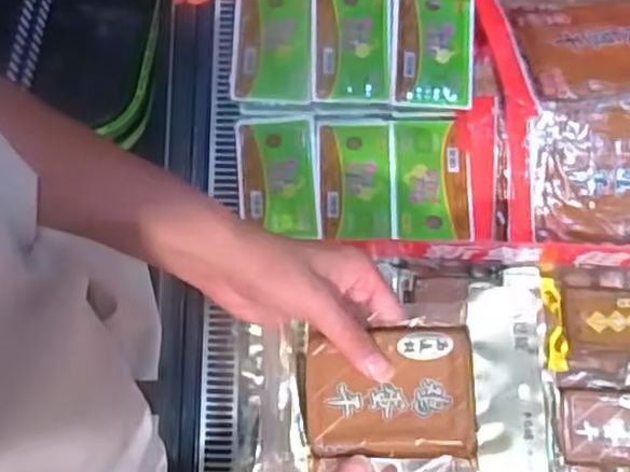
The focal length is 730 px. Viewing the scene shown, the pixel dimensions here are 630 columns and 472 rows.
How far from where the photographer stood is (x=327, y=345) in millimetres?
470

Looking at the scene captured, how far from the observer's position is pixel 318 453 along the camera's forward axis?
1.492 ft

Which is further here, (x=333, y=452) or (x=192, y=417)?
(x=192, y=417)

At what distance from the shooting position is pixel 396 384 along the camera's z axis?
1.468ft

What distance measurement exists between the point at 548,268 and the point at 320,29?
36.7 cm

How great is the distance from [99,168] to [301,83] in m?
0.401

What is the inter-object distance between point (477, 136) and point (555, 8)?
191 mm

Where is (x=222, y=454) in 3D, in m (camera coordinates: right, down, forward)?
(-0.099, 0.234, 0.771)

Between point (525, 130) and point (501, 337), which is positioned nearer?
point (501, 337)

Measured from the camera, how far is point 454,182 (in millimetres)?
823

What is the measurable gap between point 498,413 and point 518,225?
416 mm

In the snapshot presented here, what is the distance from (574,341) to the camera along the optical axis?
0.819 m

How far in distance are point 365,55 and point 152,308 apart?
0.417 meters

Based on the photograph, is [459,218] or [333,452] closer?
[333,452]

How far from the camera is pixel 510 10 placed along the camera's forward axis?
86.0 cm

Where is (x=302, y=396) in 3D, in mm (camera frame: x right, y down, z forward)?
(-8, 104, 470)

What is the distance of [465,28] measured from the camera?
0.816m

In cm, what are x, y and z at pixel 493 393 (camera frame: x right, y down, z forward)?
(10.6, 9.4, 44.0)

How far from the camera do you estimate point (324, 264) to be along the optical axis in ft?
1.526

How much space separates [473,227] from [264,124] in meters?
0.256

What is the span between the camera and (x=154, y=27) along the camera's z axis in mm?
1094
